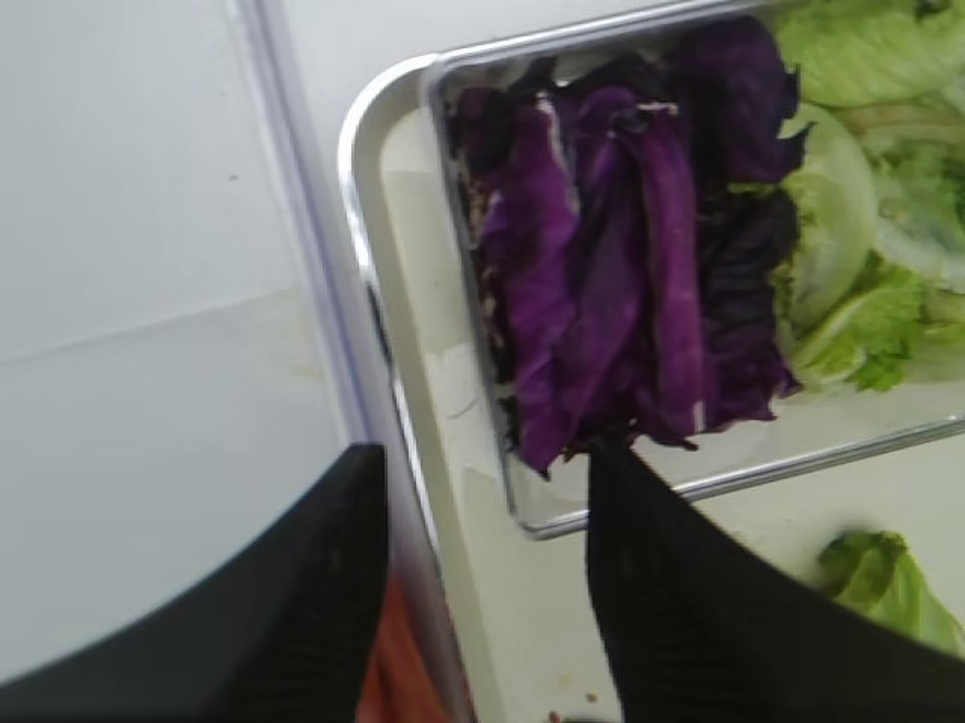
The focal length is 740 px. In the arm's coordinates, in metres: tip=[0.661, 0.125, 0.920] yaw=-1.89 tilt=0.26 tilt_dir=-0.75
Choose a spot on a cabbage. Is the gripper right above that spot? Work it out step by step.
Cabbage: at (603, 271)
Going straight down, the gripper lands at: (441, 357)
Offset right in the picture ~ 0.047 m
Offset up in the picture ~ 0.030 m
Picture right, in the arm's axes = (cos(yaw), sin(yaw)) = (cos(-1.89), sin(-1.89)) = (-0.314, -0.949)
Picture up, in the arm's axes = (-sin(yaw), cos(yaw)) = (0.949, -0.314)
Move = offset right * picture right + offset up * picture up = 0.047 * (-0.314, -0.949) + 0.030 * (0.949, -0.314) = (0.014, -0.054) m
New position = tip + move = (0.661, 0.125) + (0.014, -0.054) = (0.675, 0.071) m
Distance to move = sqrt(0.014**2 + (-0.054)**2) = 0.056 m
Lined up (within 0.02 m)? 0.056 >= 0.02, so no
